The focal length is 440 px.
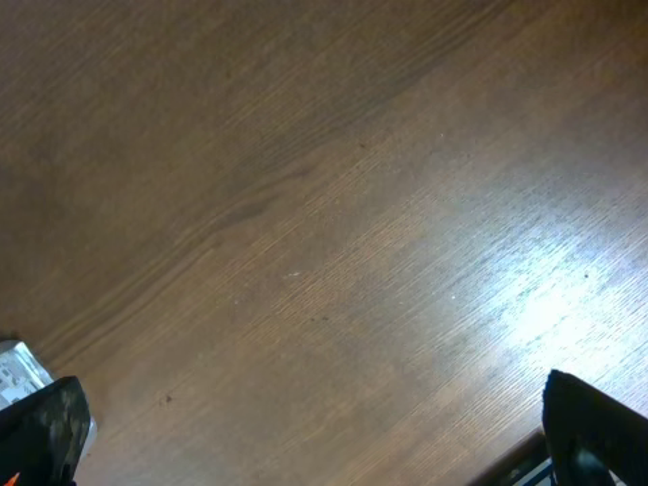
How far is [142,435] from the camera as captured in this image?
372mm

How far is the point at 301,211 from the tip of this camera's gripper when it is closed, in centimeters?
27.5

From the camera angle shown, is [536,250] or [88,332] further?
[536,250]

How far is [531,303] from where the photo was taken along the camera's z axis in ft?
1.278

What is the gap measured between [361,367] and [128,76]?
0.309 meters

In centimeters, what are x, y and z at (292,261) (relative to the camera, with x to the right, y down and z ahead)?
(-2.7, 1.5, 36.7)

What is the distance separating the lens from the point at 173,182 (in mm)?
351

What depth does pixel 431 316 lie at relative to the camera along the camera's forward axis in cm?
38.3

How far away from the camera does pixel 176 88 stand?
1.126 ft

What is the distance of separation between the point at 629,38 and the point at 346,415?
1.296 feet

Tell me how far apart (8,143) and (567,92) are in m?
0.459

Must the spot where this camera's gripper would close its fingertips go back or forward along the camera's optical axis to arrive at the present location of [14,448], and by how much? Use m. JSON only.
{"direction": "back", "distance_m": 0.031}

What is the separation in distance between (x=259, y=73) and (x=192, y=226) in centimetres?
13.5

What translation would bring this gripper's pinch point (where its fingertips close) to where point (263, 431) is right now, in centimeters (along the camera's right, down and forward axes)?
(-4.7, 13.1, 28.6)

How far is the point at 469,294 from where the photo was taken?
1.259ft

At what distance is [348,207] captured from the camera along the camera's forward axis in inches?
14.41

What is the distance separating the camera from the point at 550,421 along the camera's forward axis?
86 millimetres

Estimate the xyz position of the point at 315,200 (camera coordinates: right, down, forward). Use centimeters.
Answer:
(-0.8, -3.5, 36.3)

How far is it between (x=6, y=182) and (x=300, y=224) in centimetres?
24.2

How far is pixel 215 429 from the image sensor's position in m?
0.377

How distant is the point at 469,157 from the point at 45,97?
0.348 meters

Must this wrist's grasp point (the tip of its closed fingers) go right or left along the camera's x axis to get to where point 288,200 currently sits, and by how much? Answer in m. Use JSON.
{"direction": "left", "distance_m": 0.024}

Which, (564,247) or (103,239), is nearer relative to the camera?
(103,239)

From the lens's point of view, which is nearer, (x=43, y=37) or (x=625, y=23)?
(x=43, y=37)

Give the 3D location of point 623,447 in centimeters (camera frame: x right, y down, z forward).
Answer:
(4.8, 3.3, 7.3)
